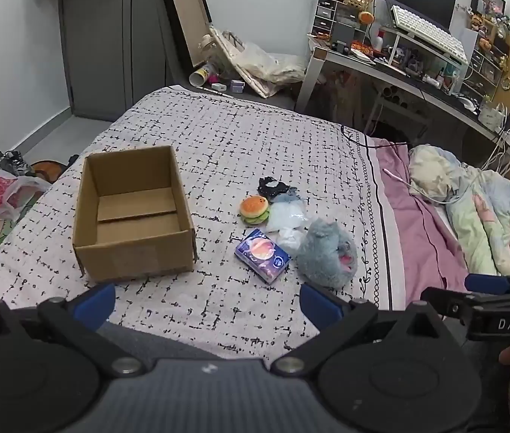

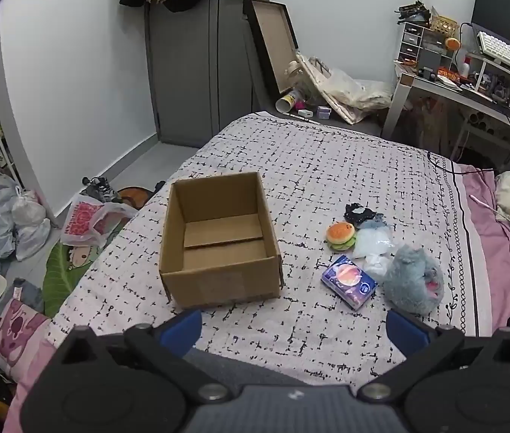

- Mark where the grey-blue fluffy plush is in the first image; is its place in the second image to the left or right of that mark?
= right
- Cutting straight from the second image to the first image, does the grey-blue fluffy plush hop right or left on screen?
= left
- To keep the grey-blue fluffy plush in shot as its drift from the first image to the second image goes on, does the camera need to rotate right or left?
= right
